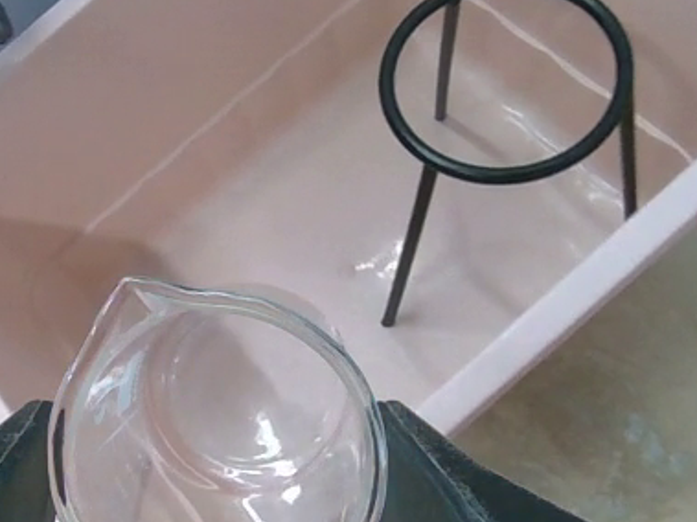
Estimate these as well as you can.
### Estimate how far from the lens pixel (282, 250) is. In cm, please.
40.4 centimetres.

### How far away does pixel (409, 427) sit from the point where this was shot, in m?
0.125 metres.

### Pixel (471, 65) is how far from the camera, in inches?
16.8 inches.

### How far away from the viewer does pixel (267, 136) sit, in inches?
16.7 inches.

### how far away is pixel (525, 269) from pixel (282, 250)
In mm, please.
115 millimetres.

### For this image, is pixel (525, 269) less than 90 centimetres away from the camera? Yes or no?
Yes.

